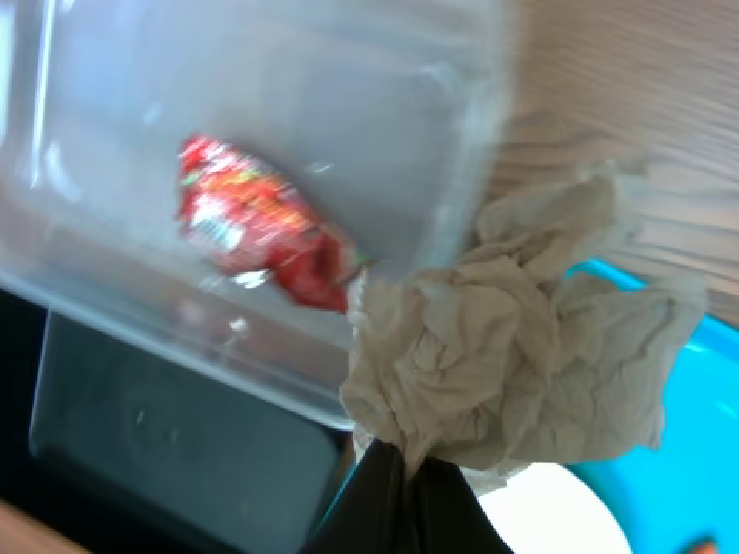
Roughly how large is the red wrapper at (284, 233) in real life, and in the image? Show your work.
Physical span ≈ 11.9 cm
Endpoints: (182, 189), (361, 267)
Apparent span = √((361 − 182)² + (267 − 189)²) = 195 px
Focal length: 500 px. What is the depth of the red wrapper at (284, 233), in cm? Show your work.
Depth = focal length × physical span ÷ apparent span = 500 × 11.9 ÷ 195 = 30.5 cm
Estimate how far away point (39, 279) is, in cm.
26.2
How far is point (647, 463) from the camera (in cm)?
29.0
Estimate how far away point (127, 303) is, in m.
0.356
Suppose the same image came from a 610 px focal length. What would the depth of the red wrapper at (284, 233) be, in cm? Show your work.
Depth = focal length × physical span ÷ apparent span = 610 × 11.9 ÷ 195 = 37.2 cm
